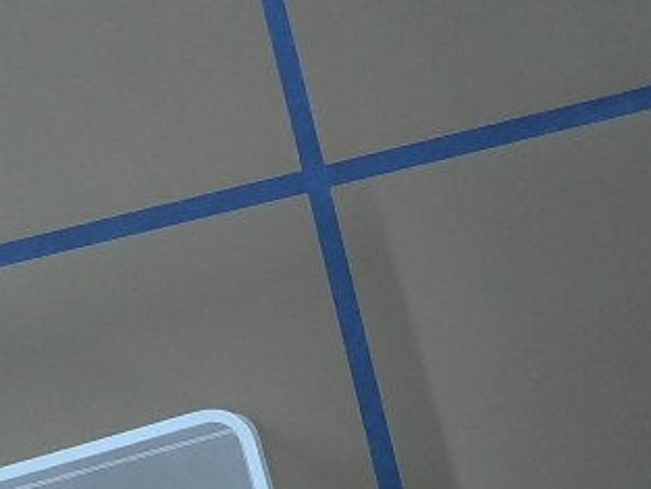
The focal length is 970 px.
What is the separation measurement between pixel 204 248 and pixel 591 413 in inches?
7.13

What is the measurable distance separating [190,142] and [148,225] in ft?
0.136

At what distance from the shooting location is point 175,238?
1.399 ft

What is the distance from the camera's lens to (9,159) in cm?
43.0

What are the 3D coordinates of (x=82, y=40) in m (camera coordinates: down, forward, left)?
(-0.092, 0.434, 0.110)

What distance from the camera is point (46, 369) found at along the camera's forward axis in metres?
0.422

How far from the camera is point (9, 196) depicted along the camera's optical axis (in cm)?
42.8

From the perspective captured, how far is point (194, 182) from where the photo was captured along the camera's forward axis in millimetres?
428

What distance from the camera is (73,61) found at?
0.433 meters

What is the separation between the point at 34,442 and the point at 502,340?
210mm

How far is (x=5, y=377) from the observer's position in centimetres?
42.2

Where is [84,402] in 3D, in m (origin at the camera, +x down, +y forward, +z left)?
(0.070, 0.421, 0.107)

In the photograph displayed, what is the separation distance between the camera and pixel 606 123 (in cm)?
42.9

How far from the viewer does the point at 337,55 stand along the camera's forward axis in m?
0.433

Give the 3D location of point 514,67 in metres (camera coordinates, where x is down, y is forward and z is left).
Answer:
(-0.077, 0.432, -0.082)

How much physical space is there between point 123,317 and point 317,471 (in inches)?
4.28

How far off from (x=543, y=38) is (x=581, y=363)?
0.465 feet
